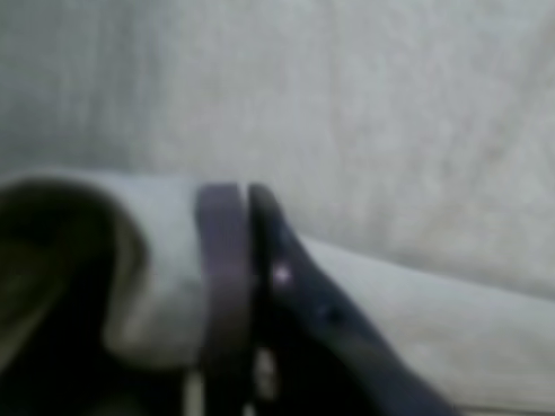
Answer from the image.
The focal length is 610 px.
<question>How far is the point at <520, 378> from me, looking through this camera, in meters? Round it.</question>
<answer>0.19</answer>
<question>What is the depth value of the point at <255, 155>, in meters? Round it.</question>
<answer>0.18</answer>
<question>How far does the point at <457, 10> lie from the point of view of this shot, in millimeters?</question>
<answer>223</answer>
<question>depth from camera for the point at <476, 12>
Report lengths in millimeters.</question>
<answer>227</answer>
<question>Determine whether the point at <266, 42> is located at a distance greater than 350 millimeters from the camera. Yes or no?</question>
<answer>No.</answer>
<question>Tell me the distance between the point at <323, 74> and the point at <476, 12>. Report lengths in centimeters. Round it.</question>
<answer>7</answer>
